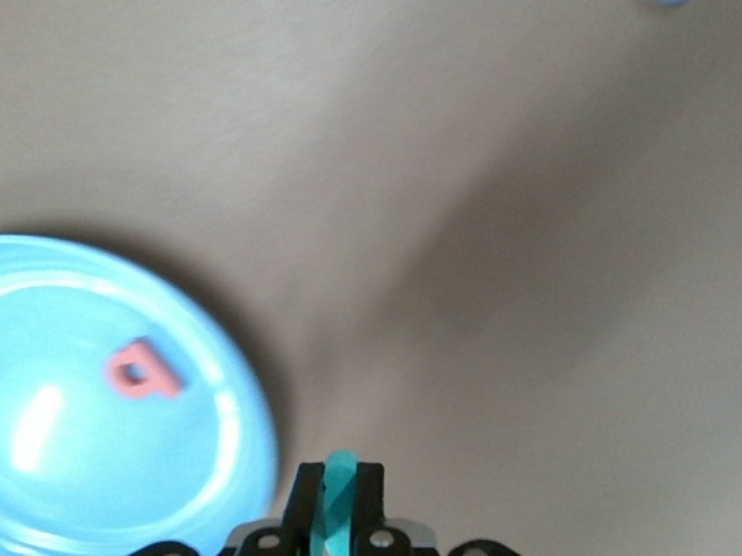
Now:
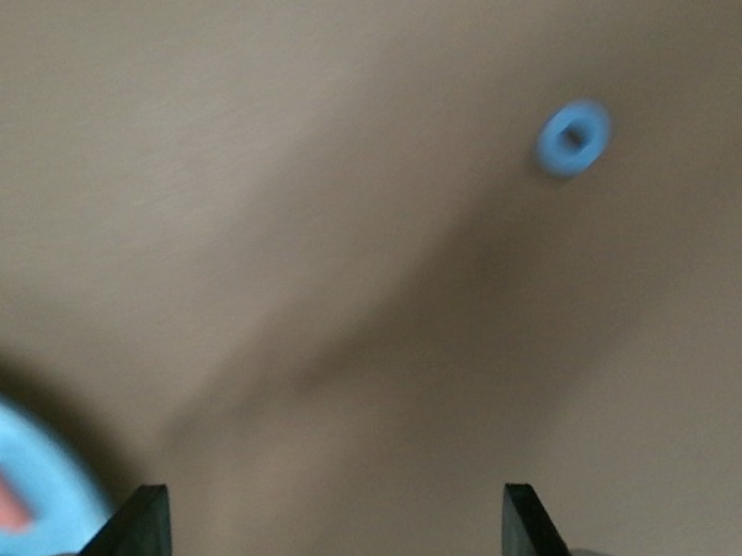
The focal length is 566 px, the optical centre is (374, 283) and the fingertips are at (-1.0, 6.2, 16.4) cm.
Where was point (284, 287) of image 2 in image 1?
[392, 147]
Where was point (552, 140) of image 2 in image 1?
out of view
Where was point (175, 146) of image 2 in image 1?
[280, 15]
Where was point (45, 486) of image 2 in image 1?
[190, 357]
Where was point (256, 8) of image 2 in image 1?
out of view
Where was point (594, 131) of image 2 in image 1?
out of view
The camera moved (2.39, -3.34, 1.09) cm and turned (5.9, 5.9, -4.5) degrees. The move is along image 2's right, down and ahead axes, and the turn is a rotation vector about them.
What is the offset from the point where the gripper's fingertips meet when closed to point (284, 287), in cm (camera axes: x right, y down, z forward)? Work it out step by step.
Match in image 1: (392, 147)
Lens distortion: small
With the camera's turn undone = (392, 147) rotated by (-5.9, -5.9, 4.5) degrees = (342, 207)
Parallax in y = 207 − 287 = -80 px
Pixels from centre = 207 − 283 = -76 px
Depth = (focal length × move down − pixels from centre × move ahead) / parallax = (566 × (-3.34) − (-76) × 1.09) / (-80) = (-1890.44 − (-82.84)) / (-80) = -1807.6 / (-80) = 22.6 cm
Right of the camera = (x − centre x) × depth / focal length = (284 − 374) × 22.6 / 566 = -3.6 cm
Down from the camera = (y − centre y) × depth / focal length = (287 − 283) × 22.6 / 566 = 0.2 cm
Offset = (right, down, depth) − fingertips = (-3.6, 0.2, 22.6) − (-1.0, 6.2, 16.4) = (-2.6, -6.0, 6.2) cm
Between the fingers? no
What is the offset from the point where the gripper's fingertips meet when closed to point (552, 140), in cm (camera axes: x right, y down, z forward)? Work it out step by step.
Match in image 1: out of view, so can't triangulate
Depth by eye ≈ 22.0 cm
Right of the camera = (x − centre x) × depth / focal length = (552 − 374) × 22.0 / 566 = 6.9 cm
Down from the camera = (y − centre y) × depth / focal length = (140 − 283) × 22.0 / 566 = -5.6 cm
Offset = (right, down, depth) − fingertips = (6.9, -5.6, 22.0) − (-1.0, 6.2, 16.4) = (7.9, -11.8, 5.6) cm
Between the fingers? no
